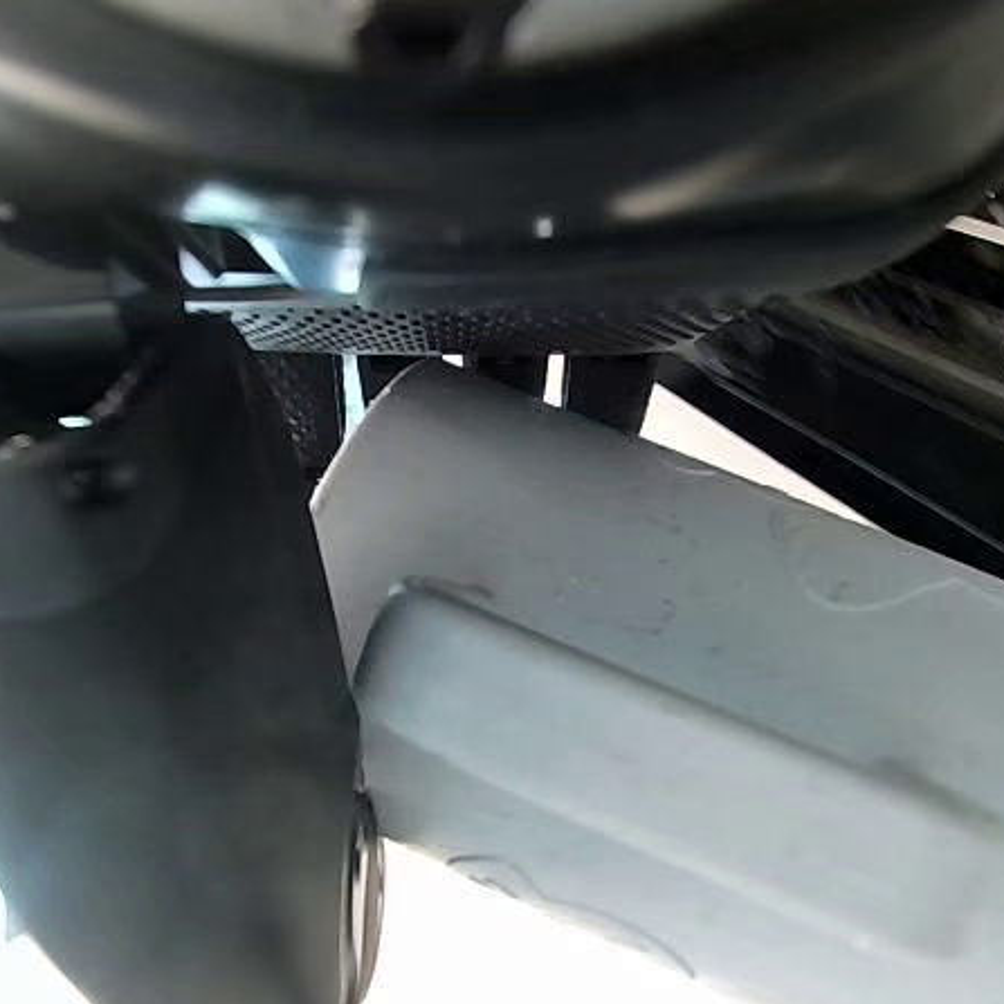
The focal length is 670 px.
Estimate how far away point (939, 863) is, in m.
0.071
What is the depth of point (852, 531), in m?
0.086
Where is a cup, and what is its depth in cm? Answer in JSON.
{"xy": [731, 744], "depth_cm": 7.5}
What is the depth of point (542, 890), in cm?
7.9
